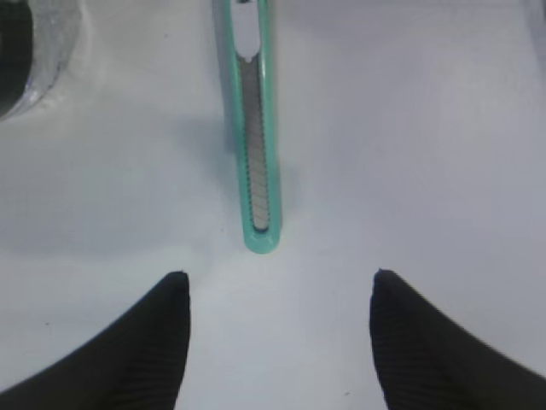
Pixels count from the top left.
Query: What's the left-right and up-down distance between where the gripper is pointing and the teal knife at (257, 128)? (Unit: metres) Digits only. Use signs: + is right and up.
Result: (-0.009, 0.039)
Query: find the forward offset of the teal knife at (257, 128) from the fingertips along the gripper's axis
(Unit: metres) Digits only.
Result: 0.051
